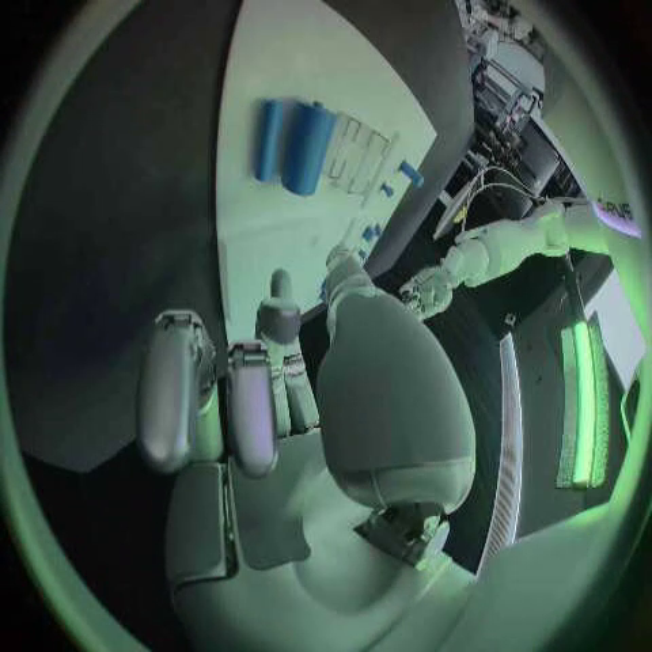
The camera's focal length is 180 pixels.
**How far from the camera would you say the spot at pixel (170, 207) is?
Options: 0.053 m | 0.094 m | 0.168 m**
0.094 m

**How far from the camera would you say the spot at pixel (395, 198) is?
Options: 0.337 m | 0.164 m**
0.337 m

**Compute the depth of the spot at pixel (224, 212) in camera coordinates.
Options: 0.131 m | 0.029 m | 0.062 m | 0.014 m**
0.131 m

